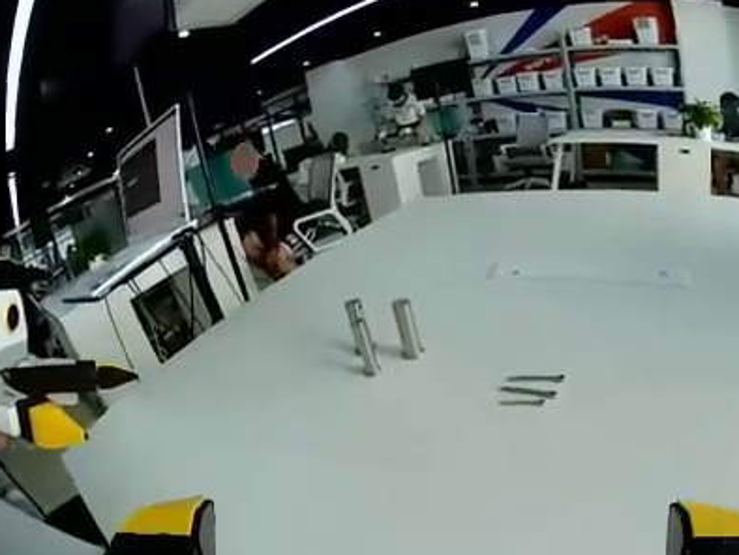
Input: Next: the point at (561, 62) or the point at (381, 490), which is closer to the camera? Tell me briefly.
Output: The point at (381, 490), it seems.
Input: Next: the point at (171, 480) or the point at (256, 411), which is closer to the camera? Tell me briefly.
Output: The point at (171, 480), it seems.
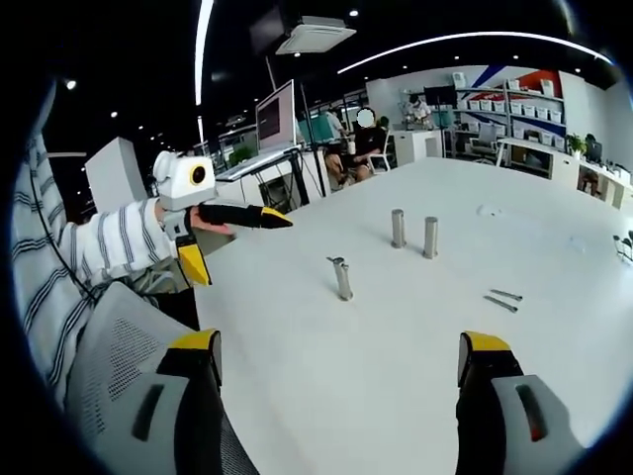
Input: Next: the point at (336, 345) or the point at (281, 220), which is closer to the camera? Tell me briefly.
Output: The point at (336, 345), it seems.
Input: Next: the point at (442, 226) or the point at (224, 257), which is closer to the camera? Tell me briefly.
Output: The point at (442, 226), it seems.
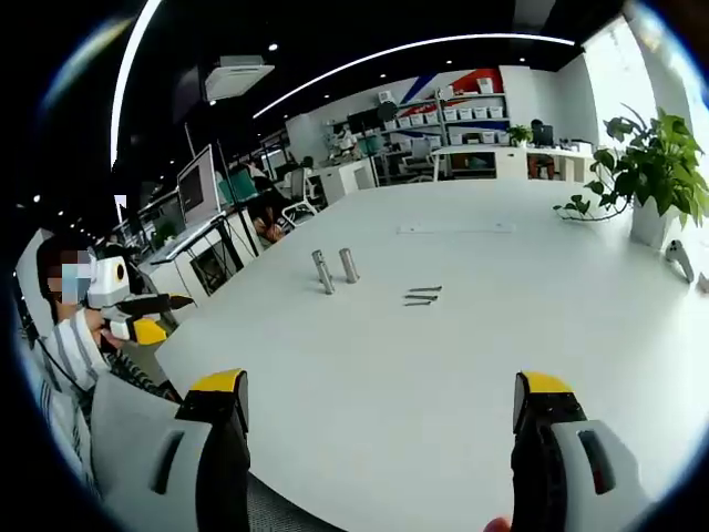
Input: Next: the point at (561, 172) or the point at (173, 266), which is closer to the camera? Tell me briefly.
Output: The point at (173, 266), it seems.
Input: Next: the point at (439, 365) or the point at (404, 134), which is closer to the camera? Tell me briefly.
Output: The point at (439, 365), it seems.
